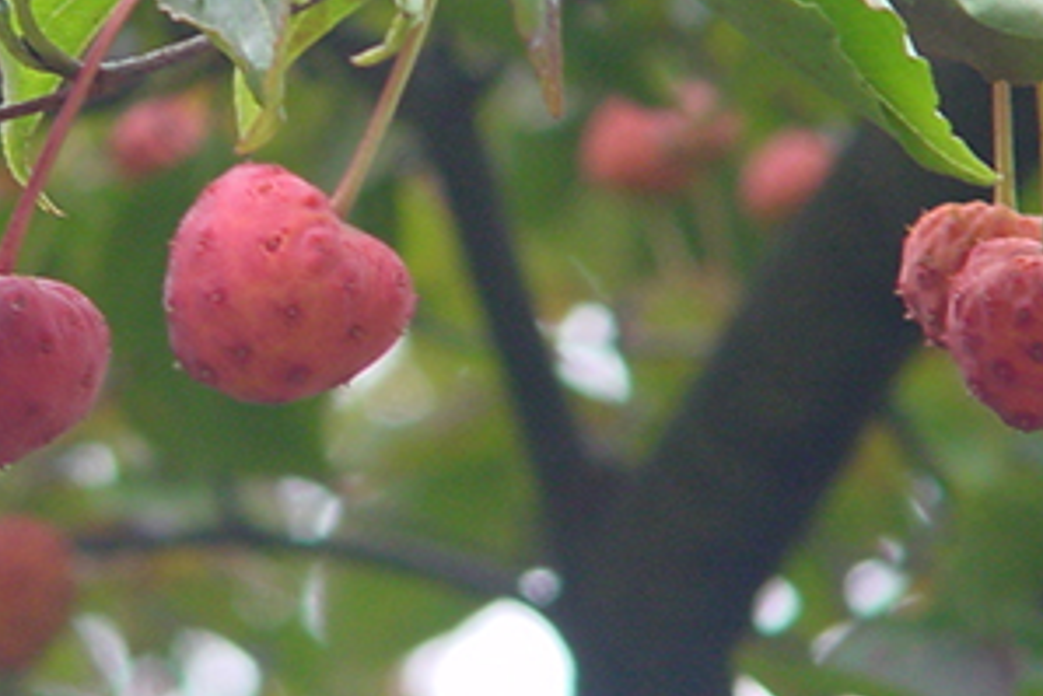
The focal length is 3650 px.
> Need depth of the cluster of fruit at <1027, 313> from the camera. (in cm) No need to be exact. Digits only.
34
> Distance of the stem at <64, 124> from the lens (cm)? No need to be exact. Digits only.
32
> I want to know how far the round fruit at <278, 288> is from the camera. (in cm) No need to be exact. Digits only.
33
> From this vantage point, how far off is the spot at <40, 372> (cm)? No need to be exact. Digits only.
34
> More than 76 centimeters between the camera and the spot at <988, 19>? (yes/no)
No
